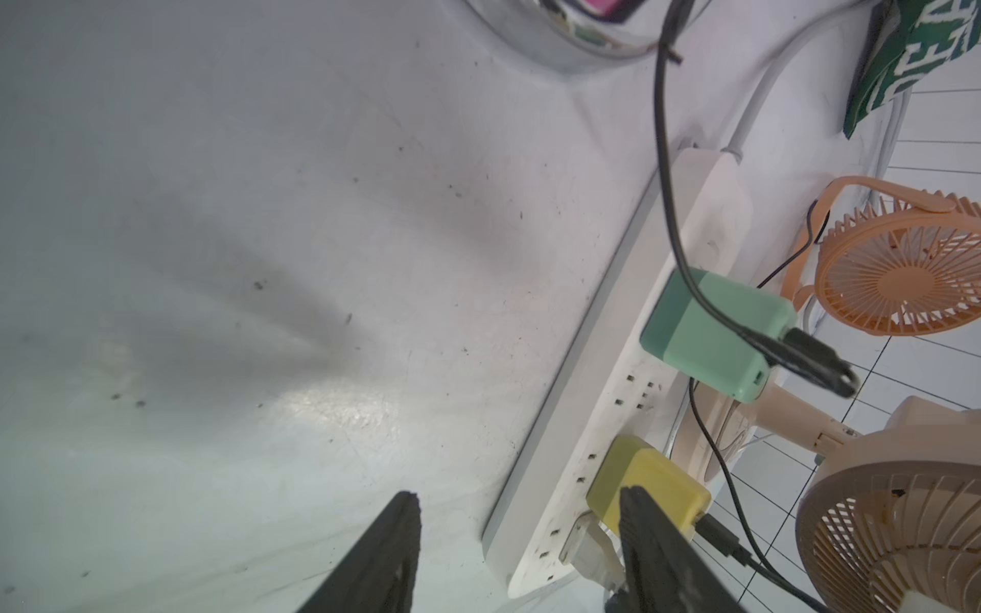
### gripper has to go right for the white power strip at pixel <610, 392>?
yes

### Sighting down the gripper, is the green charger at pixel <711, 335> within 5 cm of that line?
no

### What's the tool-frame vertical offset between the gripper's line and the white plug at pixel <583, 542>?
12.5 cm down

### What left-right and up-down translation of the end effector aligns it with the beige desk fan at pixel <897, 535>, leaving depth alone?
29.8 cm right and 17.1 cm down

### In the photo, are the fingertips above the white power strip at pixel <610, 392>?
no

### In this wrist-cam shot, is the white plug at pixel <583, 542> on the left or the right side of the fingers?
right

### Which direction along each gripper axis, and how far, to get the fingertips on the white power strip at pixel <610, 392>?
5.6 cm right, 2.6 cm down and 7.2 cm forward

